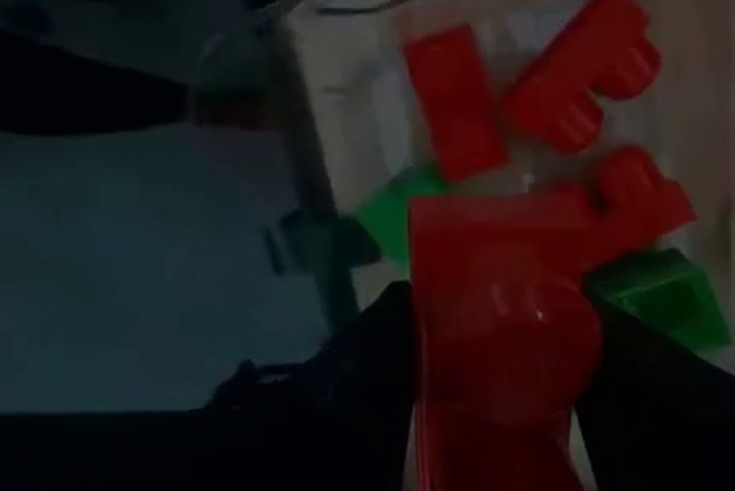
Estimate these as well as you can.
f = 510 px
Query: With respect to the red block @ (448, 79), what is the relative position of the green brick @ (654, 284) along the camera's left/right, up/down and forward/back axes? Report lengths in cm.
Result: Right by 7.6 cm, then down by 8.3 cm, then back by 2.3 cm
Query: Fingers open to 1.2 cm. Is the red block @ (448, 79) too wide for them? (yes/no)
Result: Yes
